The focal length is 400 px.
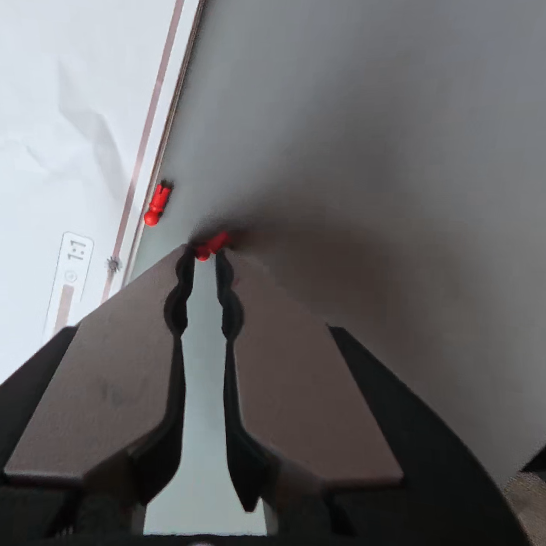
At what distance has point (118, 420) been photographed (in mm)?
68

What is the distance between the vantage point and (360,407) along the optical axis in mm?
79

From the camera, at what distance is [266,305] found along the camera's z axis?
0.340ft

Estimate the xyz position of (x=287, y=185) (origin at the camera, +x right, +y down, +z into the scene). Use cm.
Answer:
(0.3, -3.2, 15.2)

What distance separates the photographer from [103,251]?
0.140m

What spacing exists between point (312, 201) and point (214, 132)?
4.4 cm

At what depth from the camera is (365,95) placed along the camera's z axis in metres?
0.149

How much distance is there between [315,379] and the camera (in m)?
0.083

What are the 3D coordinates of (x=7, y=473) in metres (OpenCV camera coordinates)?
(-0.043, 0.032, 0.057)

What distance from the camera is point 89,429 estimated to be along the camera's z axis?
2.58 inches

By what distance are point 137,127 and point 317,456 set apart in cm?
11.3

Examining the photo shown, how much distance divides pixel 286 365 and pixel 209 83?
0.329 ft

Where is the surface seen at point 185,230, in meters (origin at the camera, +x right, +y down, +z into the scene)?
(-0.034, -0.016, 0.149)

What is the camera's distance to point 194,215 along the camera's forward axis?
0.485ft

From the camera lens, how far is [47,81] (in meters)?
0.119
